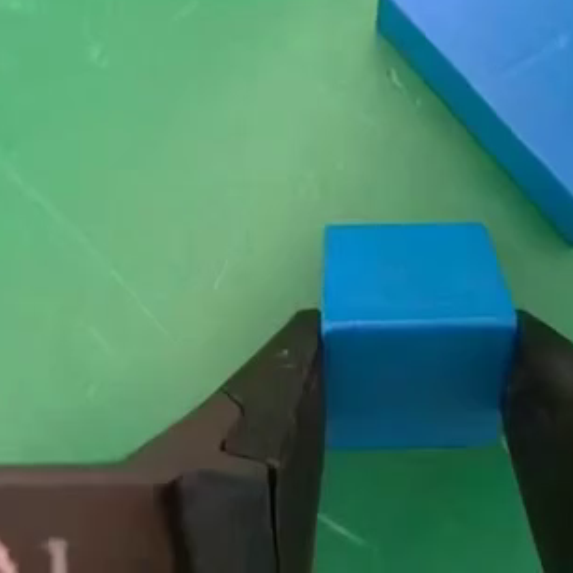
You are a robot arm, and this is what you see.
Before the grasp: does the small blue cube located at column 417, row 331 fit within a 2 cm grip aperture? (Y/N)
N
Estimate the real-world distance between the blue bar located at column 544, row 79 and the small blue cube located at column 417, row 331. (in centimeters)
5.0 cm
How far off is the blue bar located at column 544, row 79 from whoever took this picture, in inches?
4.2 in
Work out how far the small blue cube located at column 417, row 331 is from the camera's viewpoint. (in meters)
0.096 m
